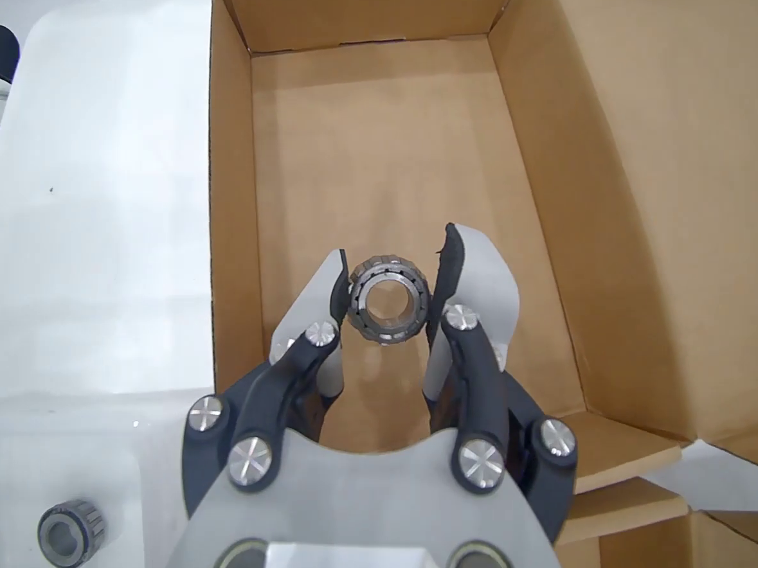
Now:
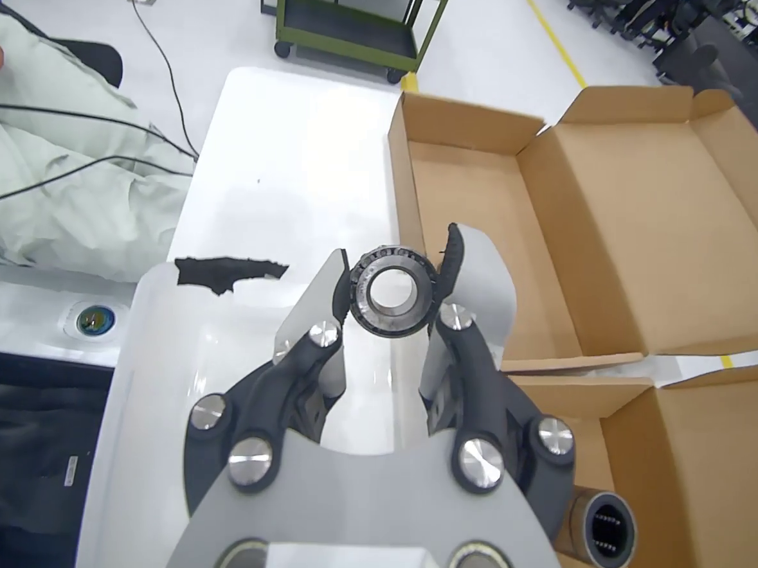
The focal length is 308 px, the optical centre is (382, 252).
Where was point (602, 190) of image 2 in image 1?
[643, 82]
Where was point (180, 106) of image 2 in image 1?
hidden
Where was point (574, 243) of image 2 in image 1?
[580, 202]
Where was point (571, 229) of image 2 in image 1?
[575, 172]
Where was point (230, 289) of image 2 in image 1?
out of view
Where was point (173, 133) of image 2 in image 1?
hidden
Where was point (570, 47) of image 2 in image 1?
out of view
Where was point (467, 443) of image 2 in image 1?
on the gripper
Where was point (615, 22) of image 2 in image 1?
out of view
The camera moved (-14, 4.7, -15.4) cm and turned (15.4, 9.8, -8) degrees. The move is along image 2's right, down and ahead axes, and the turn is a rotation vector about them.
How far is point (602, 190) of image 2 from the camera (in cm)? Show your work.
Match in image 1: (643, 82)
Lens distortion: too large to triangulate
Depth ≈ 35.9 cm
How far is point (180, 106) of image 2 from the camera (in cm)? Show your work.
Match in image 1: hidden, so can't triangulate
Depth ≈ 105.8 cm
